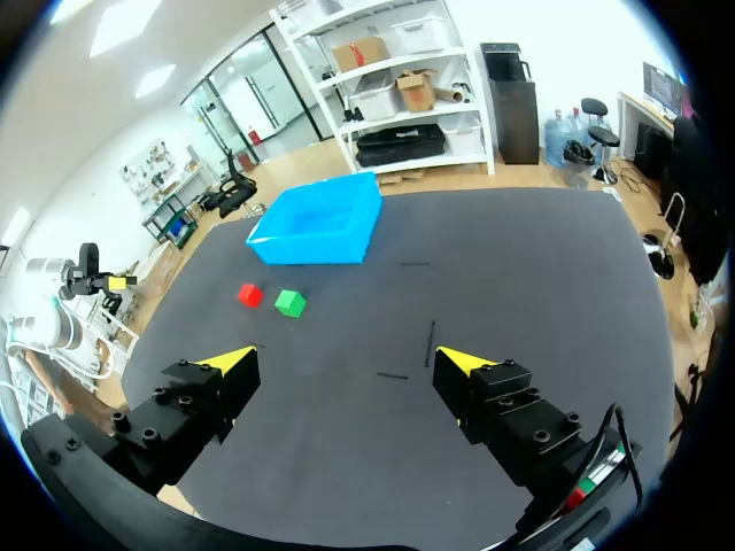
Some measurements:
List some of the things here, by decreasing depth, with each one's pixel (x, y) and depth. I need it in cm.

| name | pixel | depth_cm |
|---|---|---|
| black bag | [392, 145] | 172.0 |
| white metal shelf | [446, 158] | 158.2 |
| clear plastic storage box | [463, 132] | 138.5 |
| clear plastic storage box | [376, 95] | 129.7 |
| white metal shelf | [442, 107] | 126.0 |
| cardboard box | [418, 93] | 121.1 |
| blue plastic bin | [333, 220] | 49.4 |
| red cube | [249, 295] | 40.4 |
| green cube | [291, 303] | 35.0 |

